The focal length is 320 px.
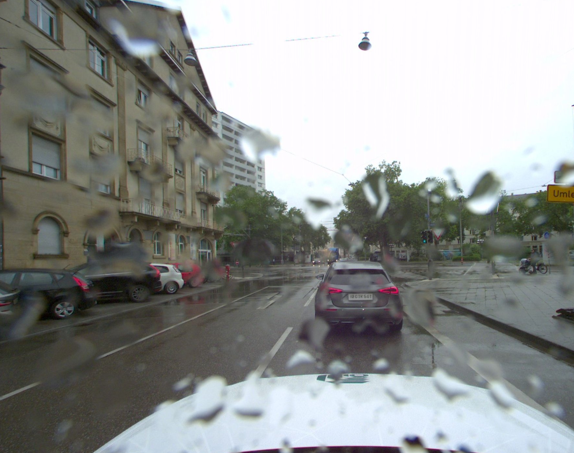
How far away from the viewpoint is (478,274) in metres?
21.0

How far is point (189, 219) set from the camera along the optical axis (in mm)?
31961

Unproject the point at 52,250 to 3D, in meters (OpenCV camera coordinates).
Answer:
(-11.39, 1.30, 17.88)

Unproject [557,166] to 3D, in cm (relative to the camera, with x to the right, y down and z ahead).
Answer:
(551, -121, 572)

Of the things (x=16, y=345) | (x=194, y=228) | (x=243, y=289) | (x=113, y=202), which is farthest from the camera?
(x=194, y=228)

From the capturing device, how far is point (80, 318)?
34.3 feet

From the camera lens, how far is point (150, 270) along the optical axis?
14042mm

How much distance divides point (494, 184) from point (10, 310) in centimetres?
1100

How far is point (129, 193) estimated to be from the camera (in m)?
23.9

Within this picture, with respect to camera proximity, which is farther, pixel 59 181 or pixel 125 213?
pixel 125 213

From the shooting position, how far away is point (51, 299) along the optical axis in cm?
1032

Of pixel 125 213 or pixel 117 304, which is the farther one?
pixel 125 213

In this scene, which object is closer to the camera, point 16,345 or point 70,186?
point 16,345

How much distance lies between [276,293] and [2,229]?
38.4 ft

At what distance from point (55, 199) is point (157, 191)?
370 inches

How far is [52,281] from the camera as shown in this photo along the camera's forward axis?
412 inches

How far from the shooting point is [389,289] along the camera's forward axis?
18.5 ft

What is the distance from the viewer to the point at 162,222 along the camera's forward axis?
2697 centimetres

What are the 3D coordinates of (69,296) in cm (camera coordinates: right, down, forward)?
(-632, 214, 1050)

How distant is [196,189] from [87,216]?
47.6 ft

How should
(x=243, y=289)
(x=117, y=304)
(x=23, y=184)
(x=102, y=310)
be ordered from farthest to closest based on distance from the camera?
(x=243, y=289) > (x=23, y=184) > (x=117, y=304) > (x=102, y=310)

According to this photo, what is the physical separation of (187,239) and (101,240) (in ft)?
33.3

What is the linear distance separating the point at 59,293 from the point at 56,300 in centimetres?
26
